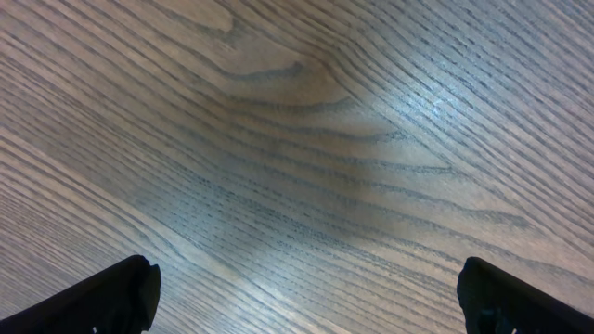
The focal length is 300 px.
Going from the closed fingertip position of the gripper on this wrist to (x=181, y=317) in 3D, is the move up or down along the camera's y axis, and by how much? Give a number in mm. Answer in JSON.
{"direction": "down", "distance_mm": 66}

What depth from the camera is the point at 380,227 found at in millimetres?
169

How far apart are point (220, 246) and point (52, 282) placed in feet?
0.401

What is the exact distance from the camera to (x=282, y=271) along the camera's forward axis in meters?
0.182

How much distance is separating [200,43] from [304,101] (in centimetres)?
5.9

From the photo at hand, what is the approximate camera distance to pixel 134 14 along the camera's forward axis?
0.148 meters

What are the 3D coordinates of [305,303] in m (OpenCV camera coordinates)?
(0.005, 0.085, 0.188)

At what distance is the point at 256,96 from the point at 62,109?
10.9 cm

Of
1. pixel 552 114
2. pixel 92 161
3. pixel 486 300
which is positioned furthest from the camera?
pixel 92 161

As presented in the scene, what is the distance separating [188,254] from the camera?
0.184m

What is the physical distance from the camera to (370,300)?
18.3 centimetres

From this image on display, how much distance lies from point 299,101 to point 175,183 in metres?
0.084

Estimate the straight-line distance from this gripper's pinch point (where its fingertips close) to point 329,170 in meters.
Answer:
0.076

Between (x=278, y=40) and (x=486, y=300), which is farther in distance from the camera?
(x=278, y=40)

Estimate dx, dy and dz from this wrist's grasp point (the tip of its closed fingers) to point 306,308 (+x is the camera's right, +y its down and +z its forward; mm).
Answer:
(7, 55, 93)

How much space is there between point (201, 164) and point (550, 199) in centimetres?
18.8

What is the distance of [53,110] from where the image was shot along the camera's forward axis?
0.541ft

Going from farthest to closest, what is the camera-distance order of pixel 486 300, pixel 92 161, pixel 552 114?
pixel 92 161 > pixel 552 114 > pixel 486 300

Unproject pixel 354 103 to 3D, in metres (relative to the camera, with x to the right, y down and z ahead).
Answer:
(0.028, -0.032, 0.151)

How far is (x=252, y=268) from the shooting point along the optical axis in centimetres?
18.3

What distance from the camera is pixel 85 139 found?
6.62 inches

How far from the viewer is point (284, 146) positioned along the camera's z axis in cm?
16.0

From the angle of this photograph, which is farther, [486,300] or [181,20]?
[181,20]

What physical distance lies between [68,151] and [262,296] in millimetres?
143

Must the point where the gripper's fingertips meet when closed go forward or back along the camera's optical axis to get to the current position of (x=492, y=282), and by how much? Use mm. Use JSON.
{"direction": "back", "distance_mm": 19}

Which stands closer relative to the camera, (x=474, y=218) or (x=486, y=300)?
(x=486, y=300)

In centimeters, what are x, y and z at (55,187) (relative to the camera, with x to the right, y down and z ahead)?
(-14.5, 1.2, 17.8)
